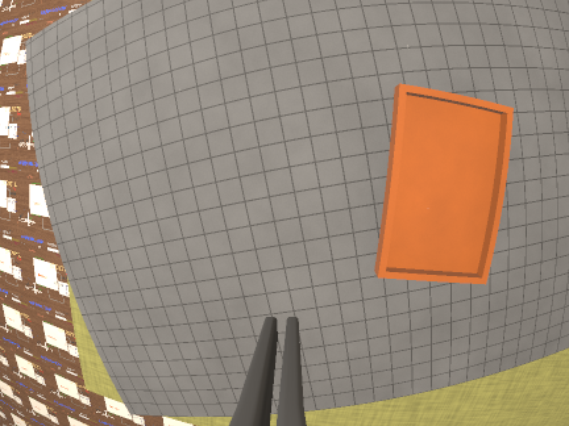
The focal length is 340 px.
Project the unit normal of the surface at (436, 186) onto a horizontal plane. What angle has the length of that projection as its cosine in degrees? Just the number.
90

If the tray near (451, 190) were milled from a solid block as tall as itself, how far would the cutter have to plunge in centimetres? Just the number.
0.9

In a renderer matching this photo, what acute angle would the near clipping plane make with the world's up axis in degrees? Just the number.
78

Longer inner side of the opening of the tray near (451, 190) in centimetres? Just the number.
11.3

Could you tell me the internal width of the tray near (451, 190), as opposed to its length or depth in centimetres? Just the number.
7.1

